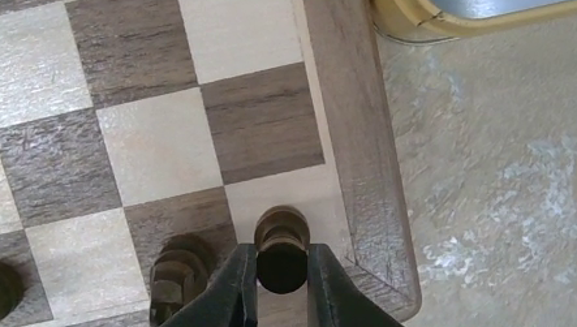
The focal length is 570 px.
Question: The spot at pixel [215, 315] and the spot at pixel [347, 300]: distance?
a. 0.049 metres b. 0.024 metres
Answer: b

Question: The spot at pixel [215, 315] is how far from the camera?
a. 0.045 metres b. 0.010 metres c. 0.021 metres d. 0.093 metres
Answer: d

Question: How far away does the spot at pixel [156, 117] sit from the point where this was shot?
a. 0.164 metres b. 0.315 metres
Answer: a

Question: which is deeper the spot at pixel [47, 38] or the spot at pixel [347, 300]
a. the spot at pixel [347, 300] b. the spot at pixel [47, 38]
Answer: b

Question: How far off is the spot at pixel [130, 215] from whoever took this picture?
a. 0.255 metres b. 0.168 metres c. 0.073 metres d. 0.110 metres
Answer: b

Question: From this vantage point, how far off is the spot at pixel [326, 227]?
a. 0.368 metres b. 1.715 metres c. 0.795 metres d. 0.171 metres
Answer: d

